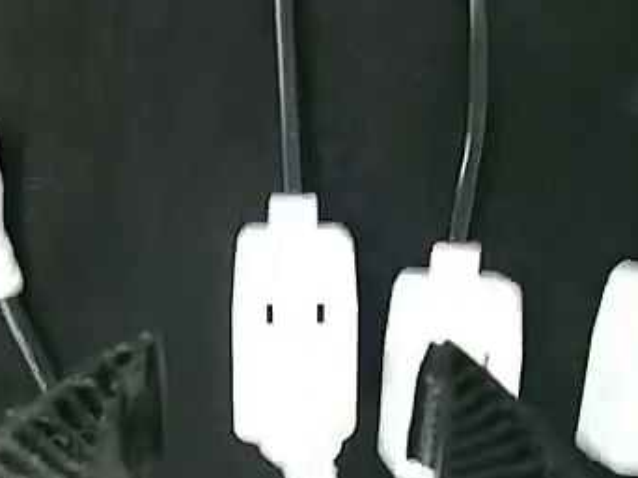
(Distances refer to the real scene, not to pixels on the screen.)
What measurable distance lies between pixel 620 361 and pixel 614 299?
1.5cm

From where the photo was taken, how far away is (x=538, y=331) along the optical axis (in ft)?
0.74

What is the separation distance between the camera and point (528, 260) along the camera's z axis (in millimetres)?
224

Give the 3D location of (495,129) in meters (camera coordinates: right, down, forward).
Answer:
(0.044, -0.027, 0.218)

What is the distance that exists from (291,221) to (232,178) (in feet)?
0.09

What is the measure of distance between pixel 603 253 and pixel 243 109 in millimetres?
99

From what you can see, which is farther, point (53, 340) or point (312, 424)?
point (53, 340)

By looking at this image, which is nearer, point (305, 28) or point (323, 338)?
point (323, 338)

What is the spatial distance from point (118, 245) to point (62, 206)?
0.02 m

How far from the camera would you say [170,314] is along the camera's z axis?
0.21 meters

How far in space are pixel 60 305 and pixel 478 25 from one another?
125 mm

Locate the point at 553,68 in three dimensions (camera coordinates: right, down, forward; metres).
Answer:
(0.058, -0.042, 0.218)

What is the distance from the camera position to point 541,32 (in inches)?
8.51

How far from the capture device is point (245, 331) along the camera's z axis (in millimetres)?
190

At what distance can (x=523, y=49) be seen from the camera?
21.6cm

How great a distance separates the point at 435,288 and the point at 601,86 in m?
0.07

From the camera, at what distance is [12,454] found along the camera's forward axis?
99 millimetres

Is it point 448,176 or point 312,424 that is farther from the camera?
point 448,176

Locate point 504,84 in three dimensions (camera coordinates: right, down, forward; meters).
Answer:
(0.046, -0.038, 0.217)

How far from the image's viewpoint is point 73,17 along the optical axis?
0.20m

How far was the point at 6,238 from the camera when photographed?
20.2cm
